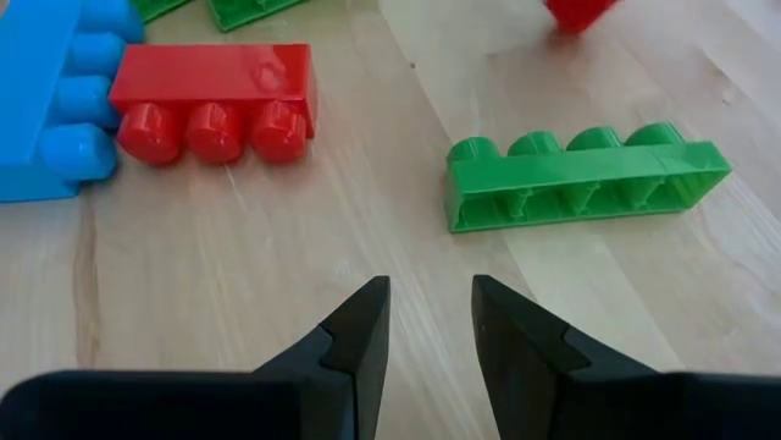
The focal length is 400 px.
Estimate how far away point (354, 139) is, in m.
0.219
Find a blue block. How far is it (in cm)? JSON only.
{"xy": [66, 37], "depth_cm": 20.6}
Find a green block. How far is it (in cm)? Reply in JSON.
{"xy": [649, 175], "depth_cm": 17.7}
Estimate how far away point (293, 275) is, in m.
0.184
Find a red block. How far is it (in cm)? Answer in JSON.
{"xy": [210, 98], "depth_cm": 19.0}
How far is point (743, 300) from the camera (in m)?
0.184
